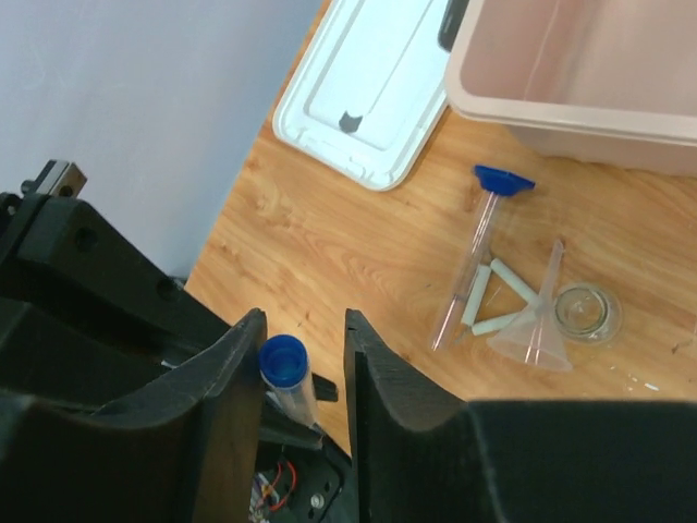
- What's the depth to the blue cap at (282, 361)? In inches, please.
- roughly 5.0 inches
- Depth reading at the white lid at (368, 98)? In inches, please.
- roughly 21.1 inches
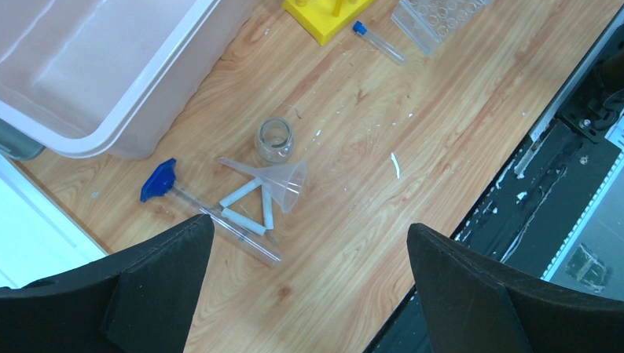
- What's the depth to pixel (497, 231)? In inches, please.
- roughly 17.1 inches
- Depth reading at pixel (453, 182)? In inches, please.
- roughly 17.3 inches
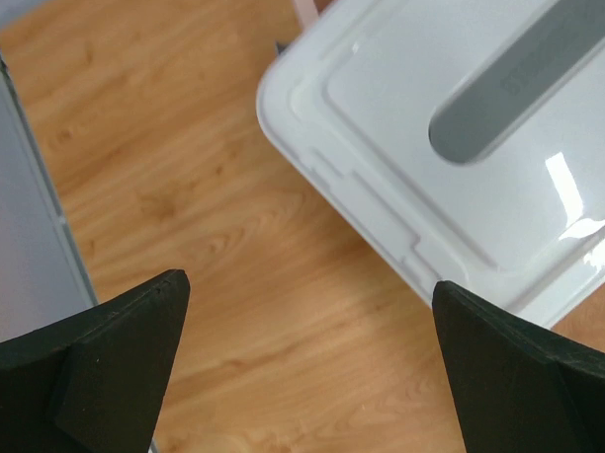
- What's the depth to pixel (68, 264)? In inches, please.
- roughly 18.5 inches
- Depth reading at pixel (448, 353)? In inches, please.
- roughly 5.0 inches
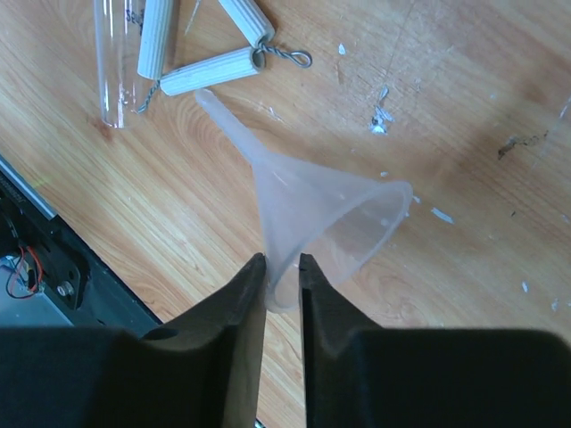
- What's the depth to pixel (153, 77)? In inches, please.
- roughly 6.9 inches
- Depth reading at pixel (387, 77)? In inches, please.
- roughly 5.1 inches
